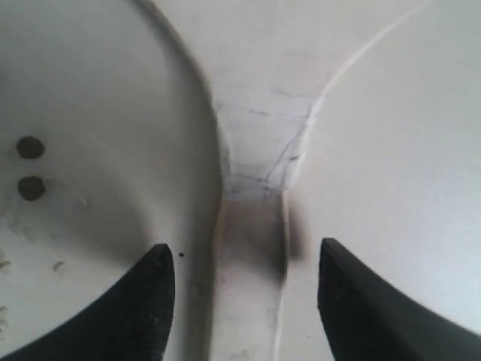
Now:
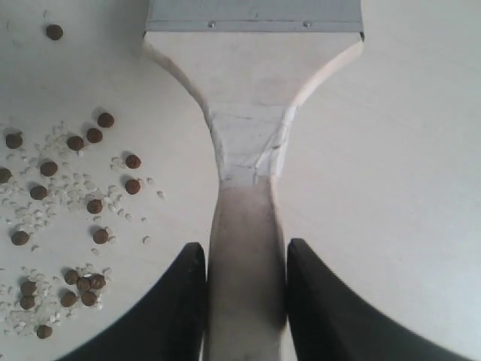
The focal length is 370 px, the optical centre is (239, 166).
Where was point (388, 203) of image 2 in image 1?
[433, 215]
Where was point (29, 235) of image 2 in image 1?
out of view
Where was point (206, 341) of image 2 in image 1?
moved
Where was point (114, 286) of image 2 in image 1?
[16, 332]
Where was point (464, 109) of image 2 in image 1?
out of view
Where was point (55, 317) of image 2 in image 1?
out of view
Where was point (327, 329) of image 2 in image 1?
on the gripper
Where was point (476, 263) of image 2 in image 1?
out of view
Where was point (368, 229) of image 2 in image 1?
[399, 252]
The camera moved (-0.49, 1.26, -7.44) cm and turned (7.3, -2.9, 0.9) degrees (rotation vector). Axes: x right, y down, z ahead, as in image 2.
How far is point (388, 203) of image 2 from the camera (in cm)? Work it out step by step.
In image 1: (433, 215)
Lens distortion: small
With the camera's turn undone = (433, 215) rotated by (-7.3, 2.9, -0.9) degrees = (464, 263)
Shift in x = 464 − 388 = 76 px
Pixels from centre = 464 − 239 = 225 px
Depth = (focal length × move right − pixels from centre × move ahead) / shift = (370 × (-0.49) − 225 × (-7.44)) / 76 = (-181.3 − (-1674)) / 76 = 1492.7 / 76 = 19.6 cm
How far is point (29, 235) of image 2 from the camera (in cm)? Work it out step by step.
In image 1: out of view, so can't triangulate
Depth ≈ 20.2 cm
